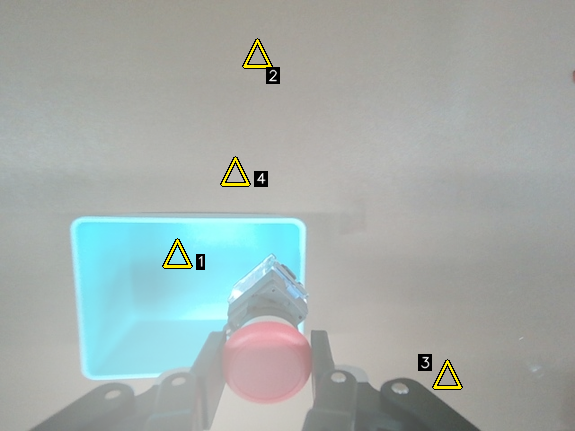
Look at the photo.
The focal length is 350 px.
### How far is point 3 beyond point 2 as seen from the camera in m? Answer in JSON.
{"answer_m": 0.063}

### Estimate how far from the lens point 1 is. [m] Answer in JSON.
{"answer_m": 0.286}

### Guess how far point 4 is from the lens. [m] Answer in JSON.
{"answer_m": 0.282}

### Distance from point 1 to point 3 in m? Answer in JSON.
{"answer_m": 0.277}

